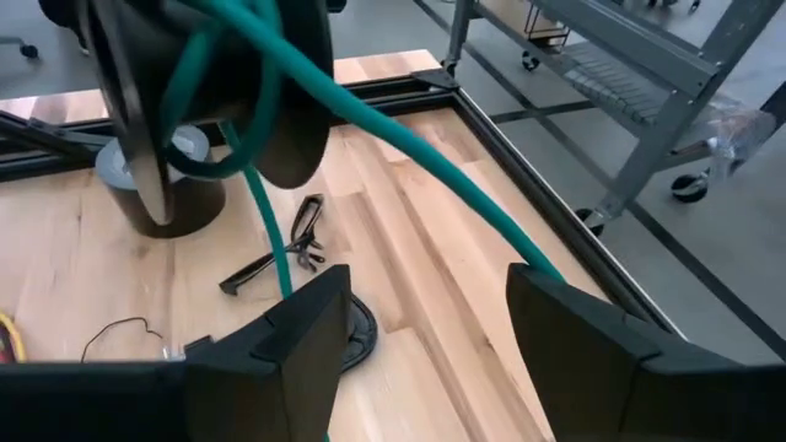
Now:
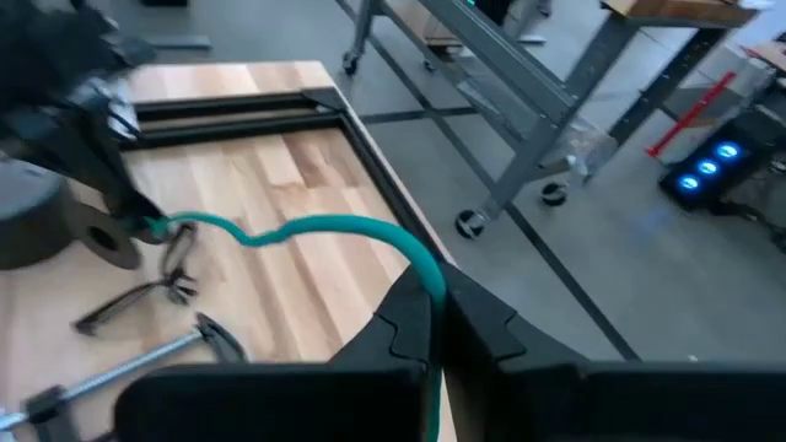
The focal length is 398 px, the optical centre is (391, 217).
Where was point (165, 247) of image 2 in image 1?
[293, 219]
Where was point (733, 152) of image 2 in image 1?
out of view
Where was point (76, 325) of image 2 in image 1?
[222, 286]
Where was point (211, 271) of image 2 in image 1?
[337, 242]
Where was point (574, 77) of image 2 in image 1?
[713, 41]
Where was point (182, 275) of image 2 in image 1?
[310, 243]
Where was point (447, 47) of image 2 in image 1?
[550, 39]
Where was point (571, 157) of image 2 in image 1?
[713, 140]
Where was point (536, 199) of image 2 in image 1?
[665, 196]
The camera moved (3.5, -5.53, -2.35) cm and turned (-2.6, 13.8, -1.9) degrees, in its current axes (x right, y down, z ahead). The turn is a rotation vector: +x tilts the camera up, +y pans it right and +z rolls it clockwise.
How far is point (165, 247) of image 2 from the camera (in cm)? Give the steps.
In image 1: (293, 219)
Lens distortion: small
Without the rotation = (293, 219) rotated by (2.6, -13.8, 1.9) degrees = (183, 195)
Disparity in y = 195 - 247 = -52 px
Pixels from centre = 195 - 217 = -22 px
Depth = (focal length · move down - pixels from centre · move ahead) / disparity = (398 · (-5.53) - (-22) · (-2.35)) / (-52) = (-2200.94 - 51.7) / (-52) = -2252.64 / (-52) = 43.3 cm
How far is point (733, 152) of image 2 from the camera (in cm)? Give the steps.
In image 1: out of view, so can't triangulate
Estimated depth ≈ 205.6 cm
